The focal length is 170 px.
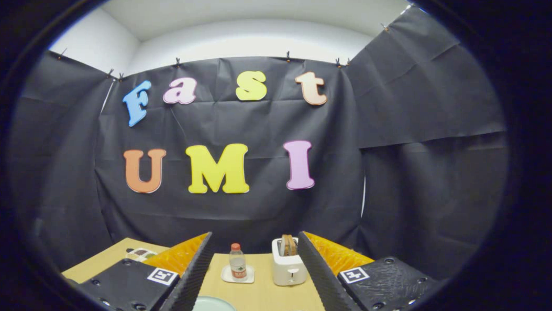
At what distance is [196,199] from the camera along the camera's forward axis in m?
0.799

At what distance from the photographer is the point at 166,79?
83.6cm

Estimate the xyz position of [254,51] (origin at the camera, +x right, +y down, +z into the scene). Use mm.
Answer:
(-125, -865, 984)

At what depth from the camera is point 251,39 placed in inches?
39.76

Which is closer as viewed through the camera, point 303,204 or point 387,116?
point 387,116

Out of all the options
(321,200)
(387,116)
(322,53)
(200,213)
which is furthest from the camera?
(322,53)

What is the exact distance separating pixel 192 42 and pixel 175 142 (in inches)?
40.75

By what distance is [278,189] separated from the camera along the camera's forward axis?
2.862ft

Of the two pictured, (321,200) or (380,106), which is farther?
(321,200)

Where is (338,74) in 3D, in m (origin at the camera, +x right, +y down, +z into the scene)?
(0.449, -0.641, 0.980)

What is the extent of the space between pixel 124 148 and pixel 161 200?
46.8cm

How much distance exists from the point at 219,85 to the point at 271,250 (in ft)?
3.799

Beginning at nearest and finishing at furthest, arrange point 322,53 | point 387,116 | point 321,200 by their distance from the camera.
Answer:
point 387,116, point 321,200, point 322,53

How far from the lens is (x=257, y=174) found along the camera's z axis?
87.3 cm

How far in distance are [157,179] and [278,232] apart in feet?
2.508

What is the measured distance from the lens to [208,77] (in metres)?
0.884

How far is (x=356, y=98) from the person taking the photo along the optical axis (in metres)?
0.925

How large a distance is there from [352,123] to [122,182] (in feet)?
4.870

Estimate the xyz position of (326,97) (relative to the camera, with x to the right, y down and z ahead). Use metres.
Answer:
(0.319, -0.414, 0.965)

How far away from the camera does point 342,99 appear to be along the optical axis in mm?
955

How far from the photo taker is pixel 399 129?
60.6cm

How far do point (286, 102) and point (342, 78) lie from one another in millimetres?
474
